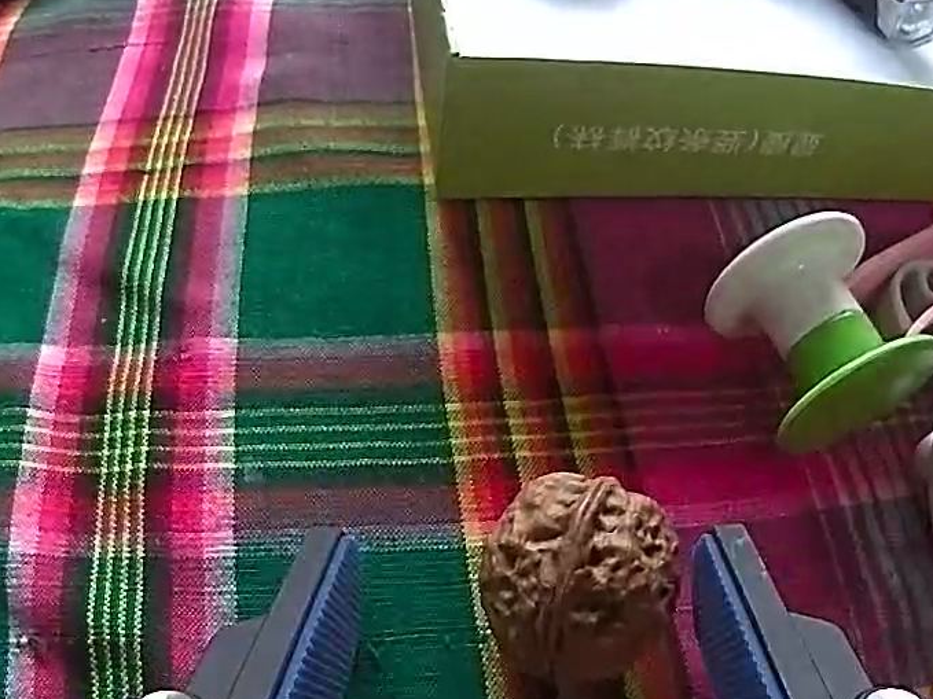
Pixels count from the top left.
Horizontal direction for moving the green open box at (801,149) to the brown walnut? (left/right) left
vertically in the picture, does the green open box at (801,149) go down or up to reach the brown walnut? down
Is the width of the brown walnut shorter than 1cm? no
